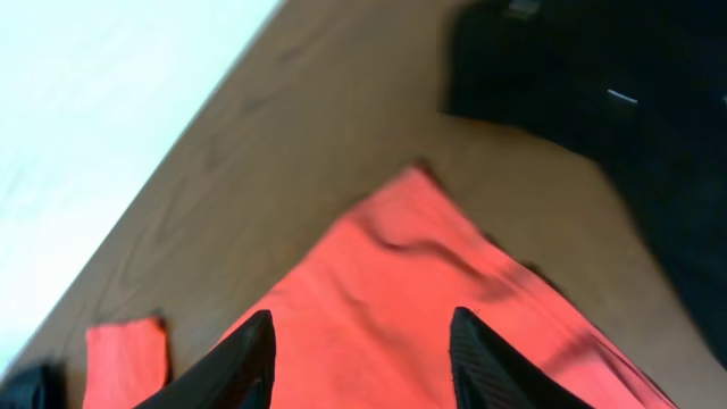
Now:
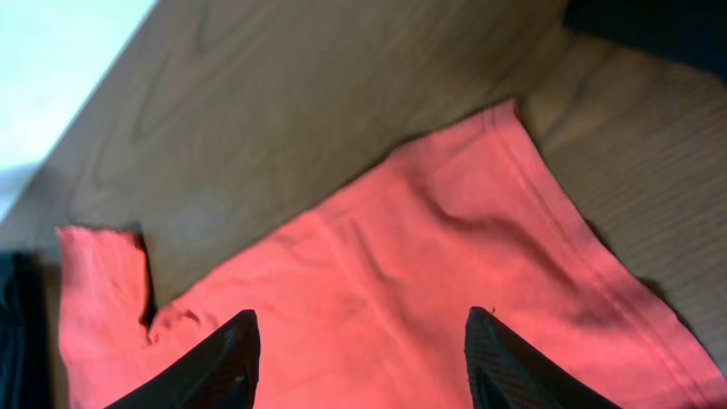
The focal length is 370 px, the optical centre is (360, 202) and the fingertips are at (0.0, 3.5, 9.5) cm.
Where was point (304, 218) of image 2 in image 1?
[293, 272]
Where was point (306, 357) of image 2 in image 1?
[302, 386]
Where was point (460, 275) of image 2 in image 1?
[406, 286]
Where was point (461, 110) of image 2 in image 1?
[389, 173]
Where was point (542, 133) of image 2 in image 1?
[442, 179]
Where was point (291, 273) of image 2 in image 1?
[286, 319]
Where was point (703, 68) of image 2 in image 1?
[530, 128]
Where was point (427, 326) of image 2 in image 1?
[387, 332]
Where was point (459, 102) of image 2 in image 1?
[386, 169]
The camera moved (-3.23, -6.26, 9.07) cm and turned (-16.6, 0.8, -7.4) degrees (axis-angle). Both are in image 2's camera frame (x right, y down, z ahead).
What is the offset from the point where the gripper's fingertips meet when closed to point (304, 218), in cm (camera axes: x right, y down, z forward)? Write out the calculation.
Match in image 1: (293, 272)
Lens distortion: small
Without the rotation = (293, 272) rotated by (16.6, -0.8, 7.4) degrees = (287, 155)
Disparity in y = 155 - 218 = -63 px
Pixels from centre = 155 - 202 = -47 px
Depth = (focal length * move down - pixels from centre * move ahead) / disparity = (370 * (-6.26) - (-47) * 9.07) / (-63) = (-2316.2 - (-426.29)) / (-63) = -1889.91 / (-63) = 30.0 cm
Right of the camera = (x - centre x) * depth / focal length = (304 - 360) * 30.0 / 370 = -4.5 cm
Down from the camera = (y - centre y) * depth / focal length = (218 - 202) * 30.0 / 370 = 1.3 cm
Offset = (right, down, depth) - fingertips = (-4.5, 1.3, 30.0) - (0.0, 3.5, 9.5) = (-4.5, -2.2, 20.5) cm
Between the fingers? no
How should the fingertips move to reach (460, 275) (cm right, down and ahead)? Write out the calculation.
Match in image 1: (406, 286)
Lens distortion: small
Without the rotation = (406, 286) rotated by (16.6, -0.8, 7.4) degrees = (396, 182)
Disparity in y = 182 - 275 = -93 px
Pixels from centre = 182 - 202 = -20 px
Depth = (focal length * move down - pixels from centre * move ahead) / disparity = (370 * (-6.26) - (-20) * 9.07) / (-93) = (-2316.2 - (-181.4)) / (-93) = -2134.8 / (-93) = 23.0 cm
Right of the camera = (x - centre x) * depth / focal length = (460 - 360) * 23.0 / 370 = 6.2 cm
Down from the camera = (y - centre y) * depth / focal length = (275 - 202) * 23.0 / 370 = 4.5 cm
Offset = (right, down, depth) - fingertips = (6.2, 4.5, 23.0) - (0.0, 3.5, 9.5) = (6.2, 1.0, 13.5) cm
Between the fingers? no
